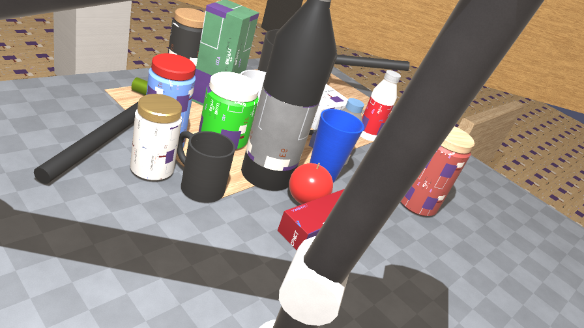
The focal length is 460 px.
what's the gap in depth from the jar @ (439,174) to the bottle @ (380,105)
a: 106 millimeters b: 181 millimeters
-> b
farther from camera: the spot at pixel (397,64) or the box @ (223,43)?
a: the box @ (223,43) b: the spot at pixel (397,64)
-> b
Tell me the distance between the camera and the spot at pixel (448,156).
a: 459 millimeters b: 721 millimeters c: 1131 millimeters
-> b
